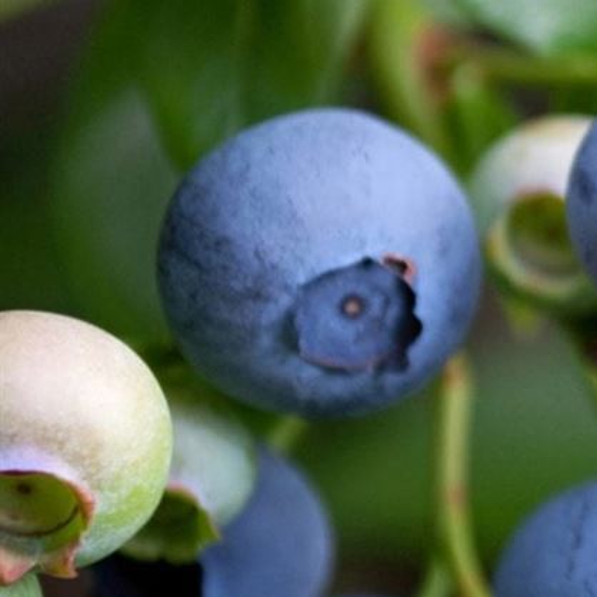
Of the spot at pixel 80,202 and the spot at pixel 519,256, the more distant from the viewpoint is the spot at pixel 80,202.
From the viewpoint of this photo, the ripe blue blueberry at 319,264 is 5.6 inches away.
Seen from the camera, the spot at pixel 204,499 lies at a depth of 5.9 inches.
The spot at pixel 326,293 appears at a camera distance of 5.7 inches.
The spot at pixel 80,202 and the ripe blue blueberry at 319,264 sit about 2.6 inches from each other.
